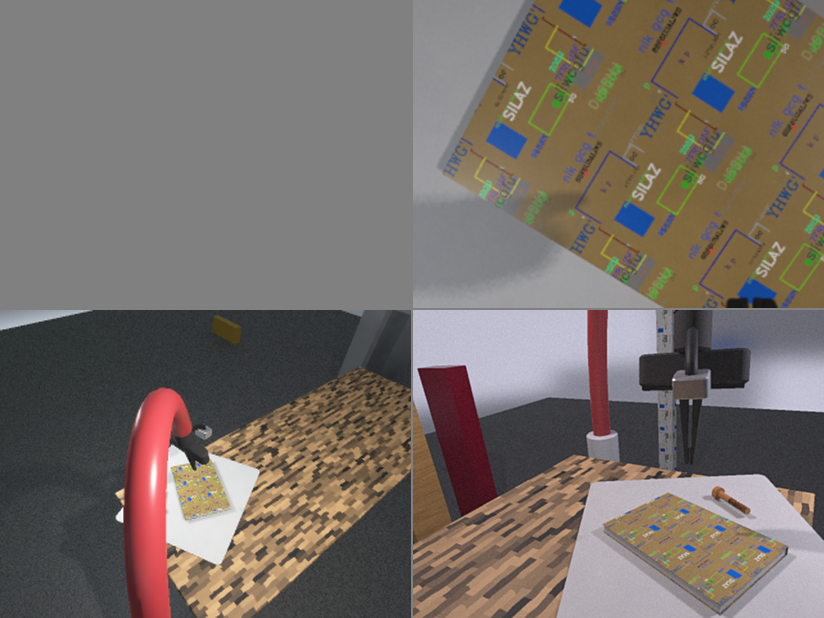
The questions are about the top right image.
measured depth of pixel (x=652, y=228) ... 21 centimeters
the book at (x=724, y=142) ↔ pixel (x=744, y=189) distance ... 2 centimeters
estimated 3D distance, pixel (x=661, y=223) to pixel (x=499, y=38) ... 11 centimeters
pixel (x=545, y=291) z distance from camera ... 24 centimeters
